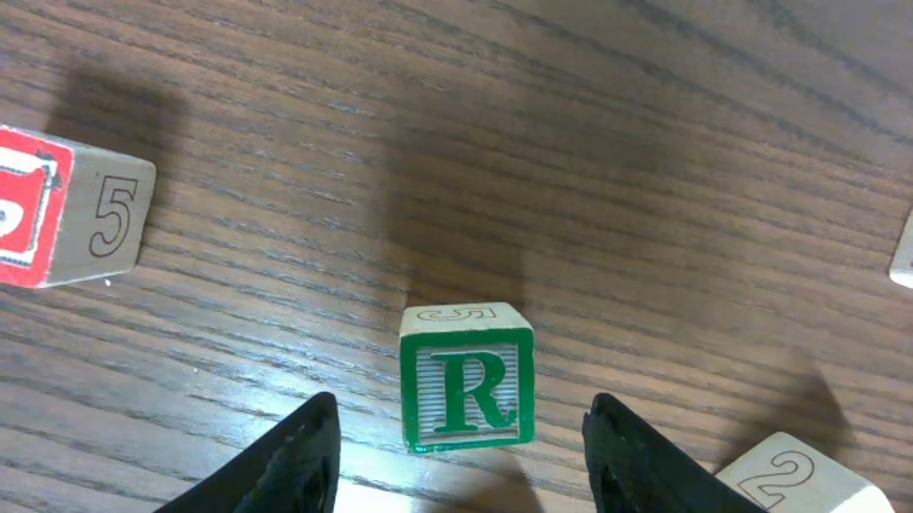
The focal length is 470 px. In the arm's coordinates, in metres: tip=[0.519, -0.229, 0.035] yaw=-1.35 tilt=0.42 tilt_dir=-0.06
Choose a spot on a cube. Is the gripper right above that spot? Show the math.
Cube: at (467, 371)
Spot straight below the gripper: (452, 409)
Error right in the image ~ 0.003 m
Error up in the image ~ 0.009 m
Image right, in the arm's axes = (cos(yaw), sin(yaw)) = (cos(-1.35), sin(-1.35)) = (0.219, -0.976)
Image up, in the arm's axes = (-sin(yaw), cos(yaw)) = (0.976, 0.219)
Move = error right * image right + error up * image up = 0.003 * (0.219, -0.976) + 0.009 * (0.976, 0.219) = (0.009, -0.001) m
Target = tip + move = (0.519, -0.229) + (0.009, -0.001) = (0.528, -0.230) m
Length of the move = sqrt(0.009**2 + (-0.001)**2) = 0.009 m
Lined up (within 0.02 m)? 0.009 < 0.02, so yes
